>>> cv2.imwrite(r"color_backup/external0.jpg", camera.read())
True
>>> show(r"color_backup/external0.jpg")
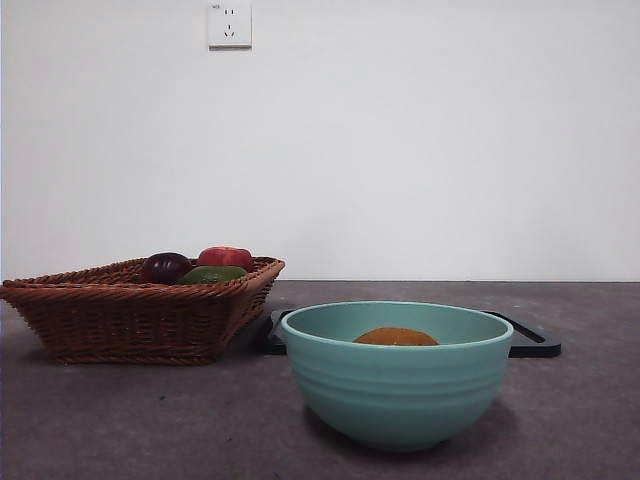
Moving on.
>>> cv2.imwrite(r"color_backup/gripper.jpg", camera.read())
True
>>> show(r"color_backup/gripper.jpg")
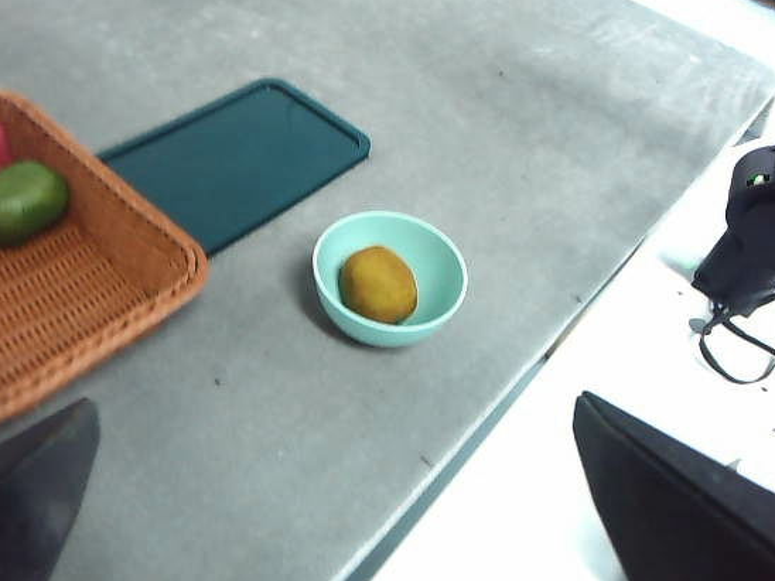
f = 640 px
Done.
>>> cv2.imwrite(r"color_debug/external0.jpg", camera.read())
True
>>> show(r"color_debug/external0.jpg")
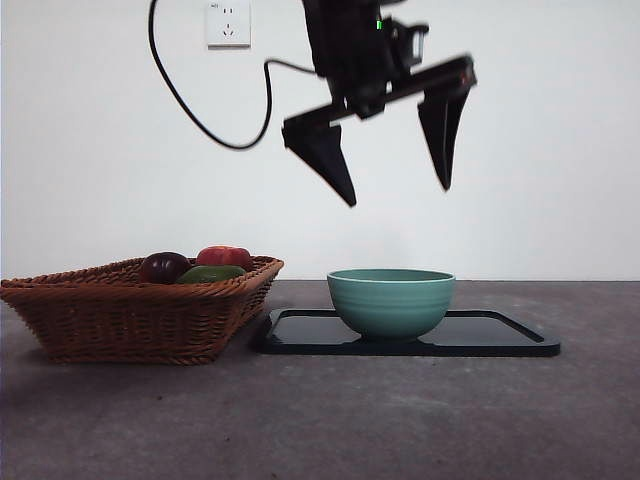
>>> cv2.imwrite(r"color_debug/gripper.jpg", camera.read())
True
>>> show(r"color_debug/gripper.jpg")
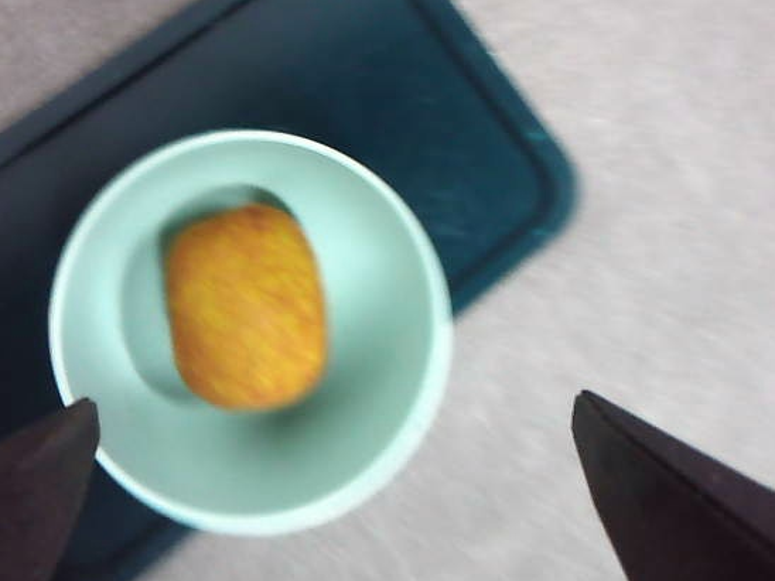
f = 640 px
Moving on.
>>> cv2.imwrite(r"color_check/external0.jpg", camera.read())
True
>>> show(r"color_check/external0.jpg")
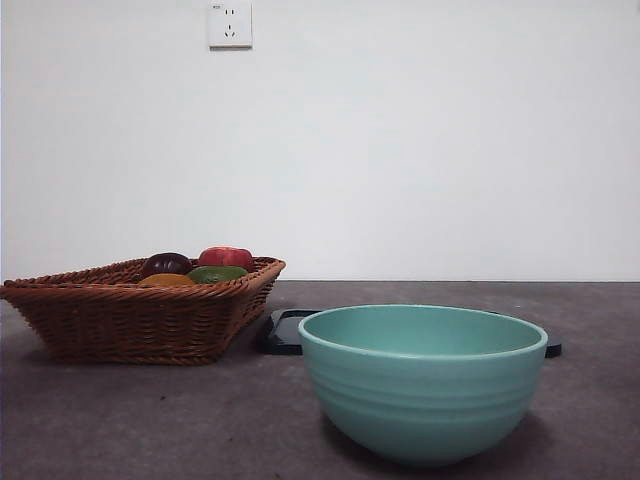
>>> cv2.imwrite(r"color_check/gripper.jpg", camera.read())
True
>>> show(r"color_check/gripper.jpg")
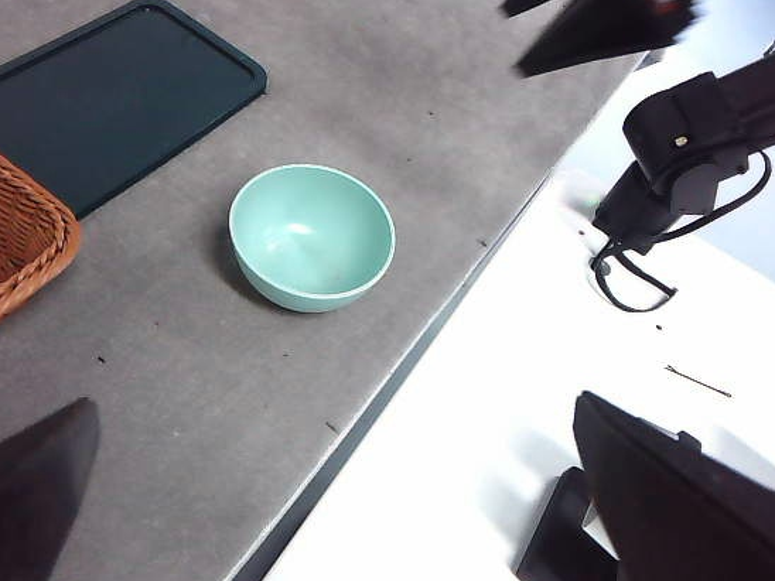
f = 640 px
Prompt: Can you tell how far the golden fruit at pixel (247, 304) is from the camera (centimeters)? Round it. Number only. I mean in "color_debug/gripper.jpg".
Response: 21

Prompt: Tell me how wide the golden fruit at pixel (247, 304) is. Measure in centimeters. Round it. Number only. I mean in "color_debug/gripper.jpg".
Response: 5

